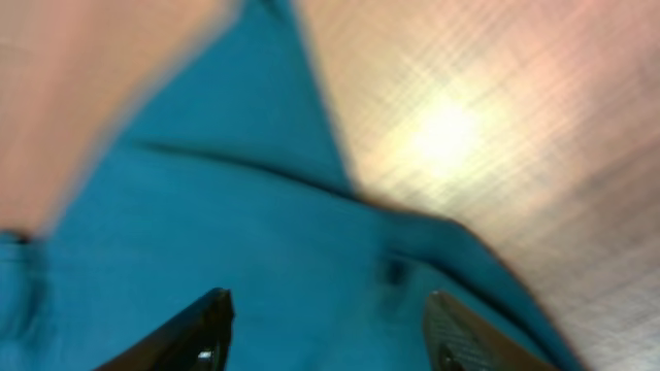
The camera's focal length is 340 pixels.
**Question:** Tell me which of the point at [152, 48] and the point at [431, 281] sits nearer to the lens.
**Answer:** In the depth comparison of the point at [152, 48] and the point at [431, 281], the closer one is the point at [431, 281].

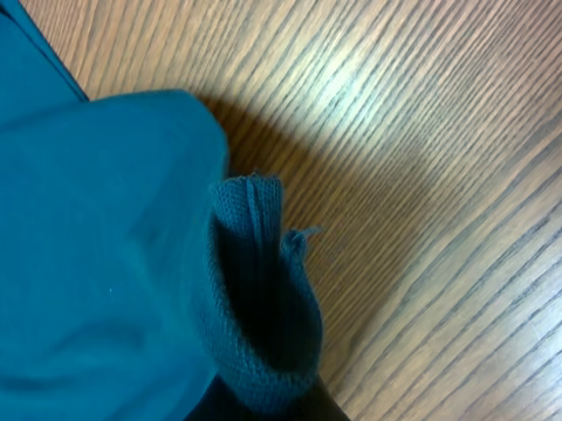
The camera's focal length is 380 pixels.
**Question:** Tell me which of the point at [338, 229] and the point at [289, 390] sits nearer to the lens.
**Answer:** In the depth comparison of the point at [338, 229] and the point at [289, 390], the closer one is the point at [289, 390].

